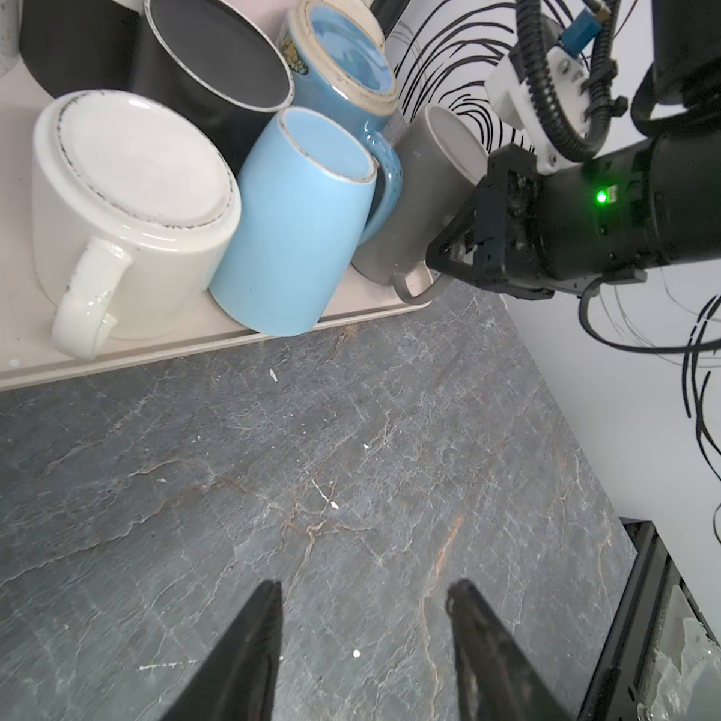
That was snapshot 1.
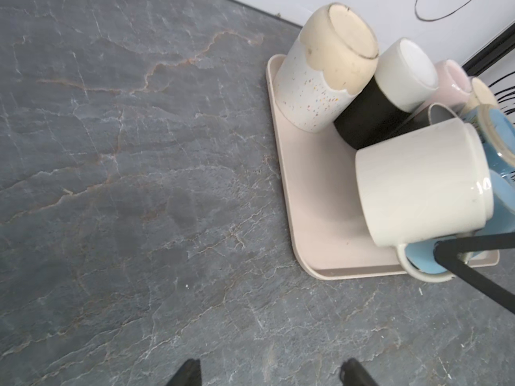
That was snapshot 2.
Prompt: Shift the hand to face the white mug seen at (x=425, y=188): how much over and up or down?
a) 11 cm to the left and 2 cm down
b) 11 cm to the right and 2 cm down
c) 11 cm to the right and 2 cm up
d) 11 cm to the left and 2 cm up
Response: c) 11 cm to the right and 2 cm up

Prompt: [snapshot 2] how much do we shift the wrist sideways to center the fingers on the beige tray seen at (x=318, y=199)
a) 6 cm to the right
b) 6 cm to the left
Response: a) 6 cm to the right

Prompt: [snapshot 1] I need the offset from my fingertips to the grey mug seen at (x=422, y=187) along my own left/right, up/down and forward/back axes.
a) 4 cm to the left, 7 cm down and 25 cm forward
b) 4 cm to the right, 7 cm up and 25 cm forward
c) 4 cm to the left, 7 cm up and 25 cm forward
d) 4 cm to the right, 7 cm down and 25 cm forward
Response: b) 4 cm to the right, 7 cm up and 25 cm forward

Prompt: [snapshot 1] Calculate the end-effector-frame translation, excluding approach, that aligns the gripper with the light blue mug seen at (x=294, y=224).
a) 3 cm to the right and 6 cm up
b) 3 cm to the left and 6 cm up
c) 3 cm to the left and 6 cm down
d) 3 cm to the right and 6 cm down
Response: b) 3 cm to the left and 6 cm up

